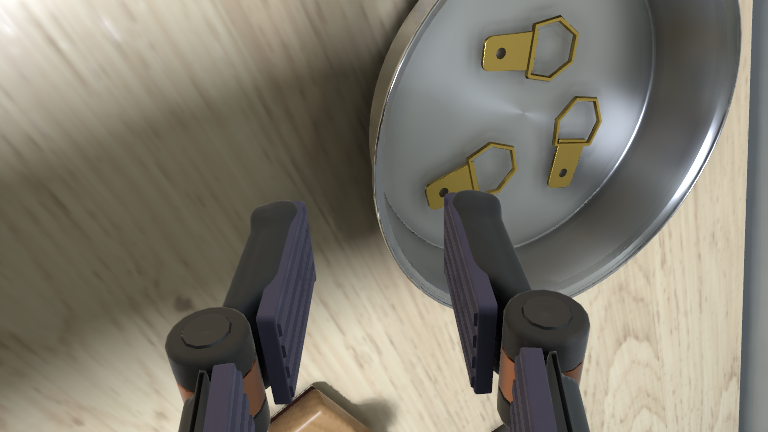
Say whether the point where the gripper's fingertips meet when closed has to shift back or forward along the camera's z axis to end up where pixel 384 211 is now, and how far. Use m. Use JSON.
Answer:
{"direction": "forward", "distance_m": 0.046}

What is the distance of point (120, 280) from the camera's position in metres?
0.201

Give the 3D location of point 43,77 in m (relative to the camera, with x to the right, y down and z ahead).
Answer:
(-0.097, -0.040, 0.162)

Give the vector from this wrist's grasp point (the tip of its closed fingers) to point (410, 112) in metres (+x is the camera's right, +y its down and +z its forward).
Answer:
(0.011, -0.049, 0.065)

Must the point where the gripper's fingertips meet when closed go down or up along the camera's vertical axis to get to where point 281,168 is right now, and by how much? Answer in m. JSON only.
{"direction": "up", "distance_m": 0.030}

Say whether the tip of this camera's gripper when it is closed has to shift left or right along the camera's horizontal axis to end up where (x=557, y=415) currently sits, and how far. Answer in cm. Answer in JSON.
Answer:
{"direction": "right", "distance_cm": 2.7}

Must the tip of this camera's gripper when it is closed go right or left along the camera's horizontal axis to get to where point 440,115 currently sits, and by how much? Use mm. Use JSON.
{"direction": "right", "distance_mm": 22}

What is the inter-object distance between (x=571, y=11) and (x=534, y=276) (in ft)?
0.350

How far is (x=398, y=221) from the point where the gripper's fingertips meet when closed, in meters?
0.083

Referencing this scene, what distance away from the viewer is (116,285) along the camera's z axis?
7.91 inches

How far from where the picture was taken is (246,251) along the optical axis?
0.125 metres

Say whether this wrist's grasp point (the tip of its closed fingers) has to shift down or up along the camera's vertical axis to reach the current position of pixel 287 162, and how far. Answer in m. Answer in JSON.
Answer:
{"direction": "up", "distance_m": 0.032}

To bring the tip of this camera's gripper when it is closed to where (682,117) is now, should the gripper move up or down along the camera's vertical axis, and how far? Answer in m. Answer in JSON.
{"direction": "up", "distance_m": 0.053}

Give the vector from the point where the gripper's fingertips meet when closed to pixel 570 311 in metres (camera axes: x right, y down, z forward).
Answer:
(0.034, 0.004, -0.036)

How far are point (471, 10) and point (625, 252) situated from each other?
0.405 feet

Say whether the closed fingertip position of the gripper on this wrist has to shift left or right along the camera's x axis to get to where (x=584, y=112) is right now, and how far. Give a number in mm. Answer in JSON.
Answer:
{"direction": "right", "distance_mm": 84}

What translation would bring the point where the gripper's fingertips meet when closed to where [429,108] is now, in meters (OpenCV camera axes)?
(0.018, -0.051, 0.068)

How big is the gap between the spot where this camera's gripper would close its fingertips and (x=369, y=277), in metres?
0.111

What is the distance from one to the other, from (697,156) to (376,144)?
14.6 centimetres

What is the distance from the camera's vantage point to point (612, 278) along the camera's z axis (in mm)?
315
